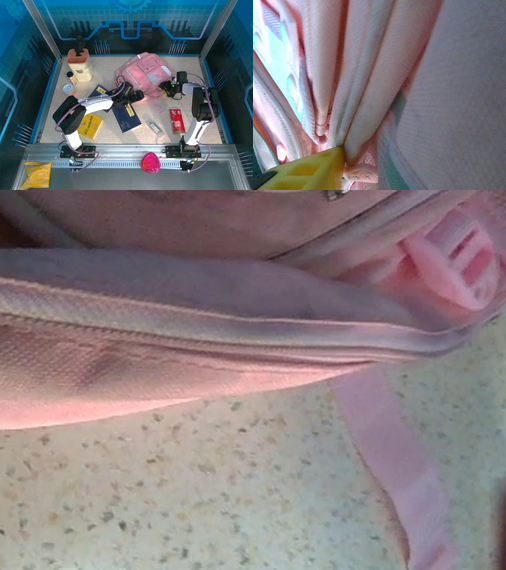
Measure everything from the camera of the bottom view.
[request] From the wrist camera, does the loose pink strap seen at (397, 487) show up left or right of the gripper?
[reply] The answer is right.
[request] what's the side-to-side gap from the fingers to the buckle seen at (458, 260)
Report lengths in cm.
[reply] I'd say 7.6 centimetres to the right.
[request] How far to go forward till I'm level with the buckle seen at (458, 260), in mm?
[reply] 115 millimetres.
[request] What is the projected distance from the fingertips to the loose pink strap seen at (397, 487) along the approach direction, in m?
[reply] Roughly 0.112 metres ahead of the tips.
